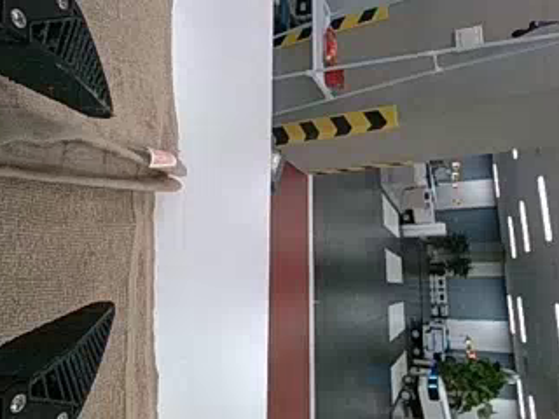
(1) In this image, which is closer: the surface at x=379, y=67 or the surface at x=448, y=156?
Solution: the surface at x=379, y=67
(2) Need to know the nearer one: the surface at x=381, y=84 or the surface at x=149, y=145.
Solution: the surface at x=149, y=145
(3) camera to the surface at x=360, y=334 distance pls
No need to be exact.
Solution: around 14 ft
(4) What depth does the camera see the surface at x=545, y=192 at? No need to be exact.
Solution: around 24 ft
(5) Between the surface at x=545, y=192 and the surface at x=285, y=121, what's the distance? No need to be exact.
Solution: around 23 ft
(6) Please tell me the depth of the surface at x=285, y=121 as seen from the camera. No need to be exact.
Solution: around 7 ft
